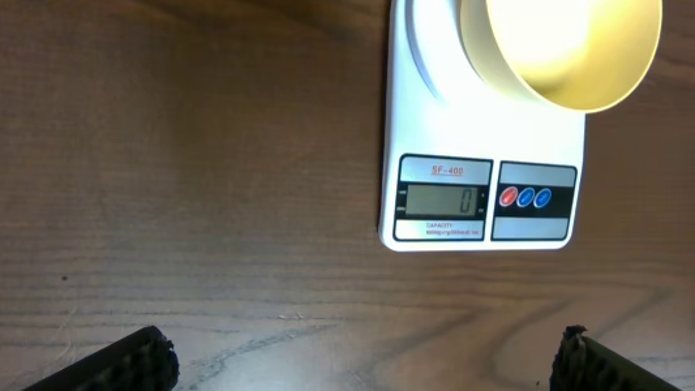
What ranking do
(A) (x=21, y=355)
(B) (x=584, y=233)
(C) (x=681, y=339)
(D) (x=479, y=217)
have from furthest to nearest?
1. (C) (x=681, y=339)
2. (B) (x=584, y=233)
3. (D) (x=479, y=217)
4. (A) (x=21, y=355)

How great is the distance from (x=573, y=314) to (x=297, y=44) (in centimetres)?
29.1

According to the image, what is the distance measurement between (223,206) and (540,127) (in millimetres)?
215

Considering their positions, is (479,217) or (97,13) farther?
(479,217)

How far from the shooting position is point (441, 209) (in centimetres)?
27.3

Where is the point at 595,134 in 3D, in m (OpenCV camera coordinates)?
(0.199, -0.049, 0.330)

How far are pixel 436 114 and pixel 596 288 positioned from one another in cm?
21.0

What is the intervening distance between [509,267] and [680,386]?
0.760ft

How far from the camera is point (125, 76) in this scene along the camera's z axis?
0.24 meters

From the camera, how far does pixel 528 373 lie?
1.038 ft

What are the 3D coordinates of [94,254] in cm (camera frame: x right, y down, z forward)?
(-13.6, 3.2, 23.3)

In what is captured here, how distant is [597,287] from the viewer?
335 mm

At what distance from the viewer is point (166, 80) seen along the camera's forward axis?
24.2cm

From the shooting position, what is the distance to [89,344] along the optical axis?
0.23 m

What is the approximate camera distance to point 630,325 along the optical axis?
1.139 ft

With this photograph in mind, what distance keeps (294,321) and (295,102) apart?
0.14m

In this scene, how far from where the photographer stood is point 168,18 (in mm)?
242

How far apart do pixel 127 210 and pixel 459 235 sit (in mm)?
201

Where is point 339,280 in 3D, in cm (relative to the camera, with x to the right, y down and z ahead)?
(-0.5, 5.5, 27.2)

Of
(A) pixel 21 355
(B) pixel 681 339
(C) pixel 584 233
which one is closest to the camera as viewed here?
(A) pixel 21 355

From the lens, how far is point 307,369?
26.7 cm

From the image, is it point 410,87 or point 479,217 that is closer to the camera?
point 410,87
